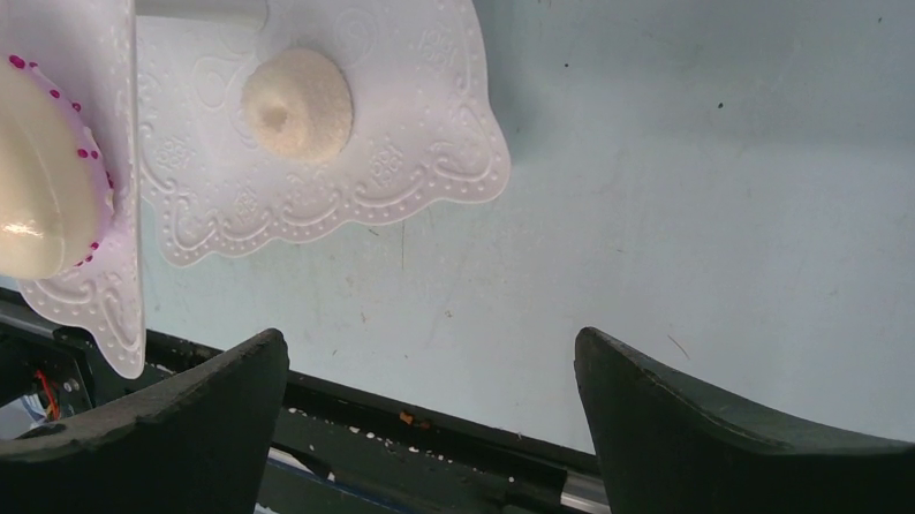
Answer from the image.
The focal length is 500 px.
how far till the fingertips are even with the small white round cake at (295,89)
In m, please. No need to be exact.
0.14 m.
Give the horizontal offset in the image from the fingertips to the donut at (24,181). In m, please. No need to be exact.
Left by 0.11 m.
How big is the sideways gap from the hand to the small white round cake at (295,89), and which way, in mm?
Left by 64 mm.
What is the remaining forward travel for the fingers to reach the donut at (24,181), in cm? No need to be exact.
2 cm.
